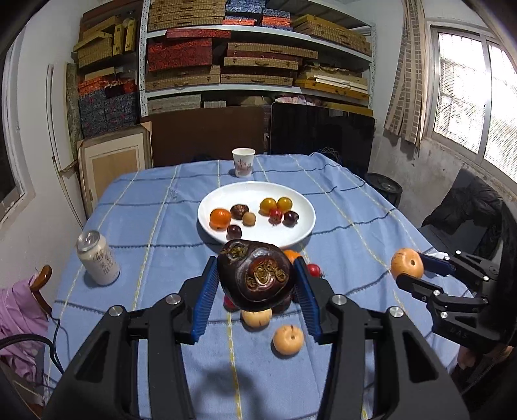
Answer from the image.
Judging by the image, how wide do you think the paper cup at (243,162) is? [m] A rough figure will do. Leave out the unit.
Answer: 0.06
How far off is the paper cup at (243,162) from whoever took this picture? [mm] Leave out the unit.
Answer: 608
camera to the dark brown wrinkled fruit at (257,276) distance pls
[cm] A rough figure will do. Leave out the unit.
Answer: 10
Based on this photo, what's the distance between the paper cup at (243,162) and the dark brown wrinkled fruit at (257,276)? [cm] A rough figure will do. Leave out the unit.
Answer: 54
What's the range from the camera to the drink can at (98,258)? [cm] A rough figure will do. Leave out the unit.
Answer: 25
